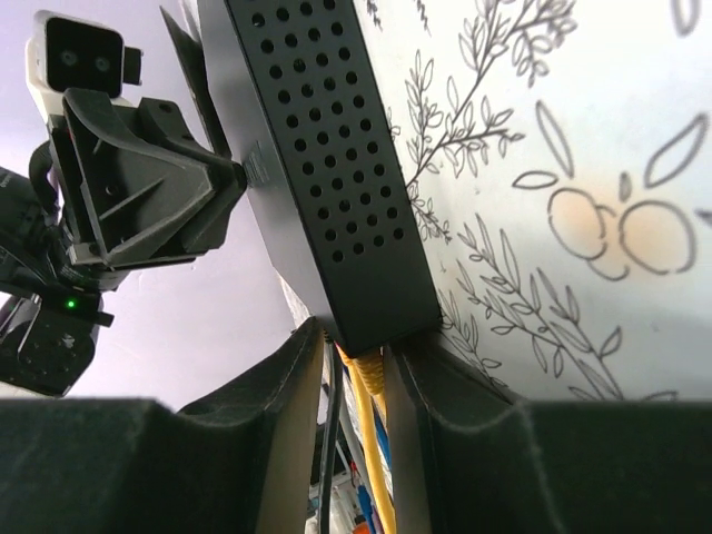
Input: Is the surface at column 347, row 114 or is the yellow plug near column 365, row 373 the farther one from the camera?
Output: the yellow plug near column 365, row 373
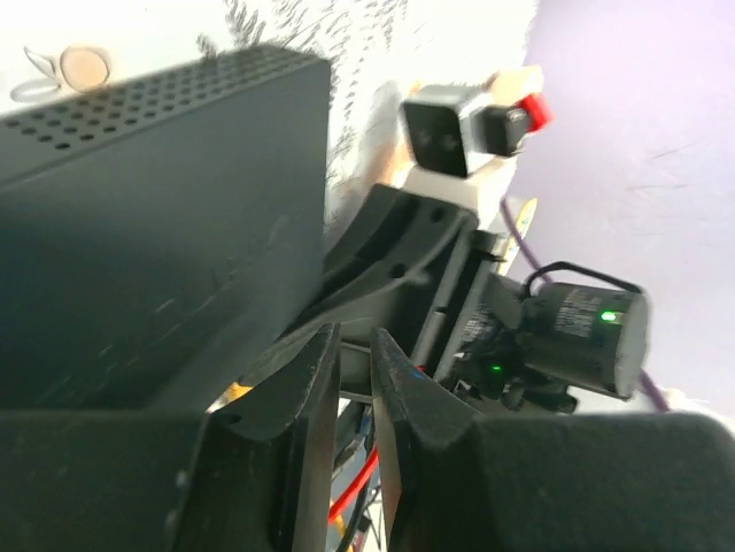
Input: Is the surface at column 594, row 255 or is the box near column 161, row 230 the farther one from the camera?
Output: the surface at column 594, row 255
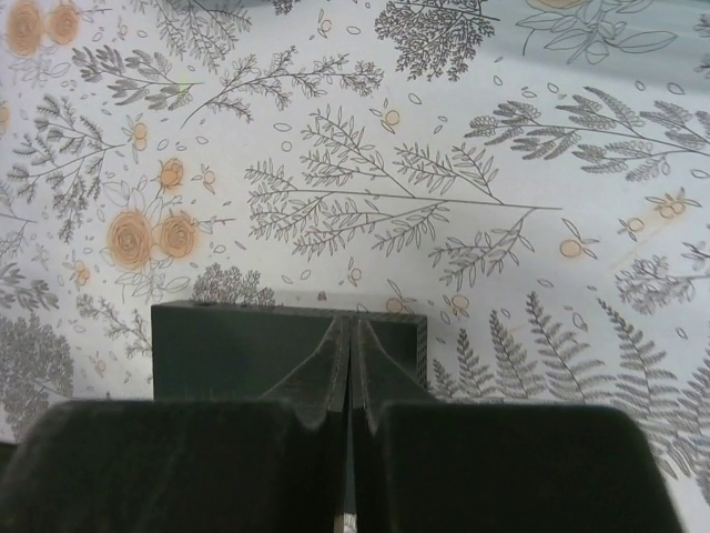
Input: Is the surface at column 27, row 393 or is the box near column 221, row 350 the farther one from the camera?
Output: the surface at column 27, row 393
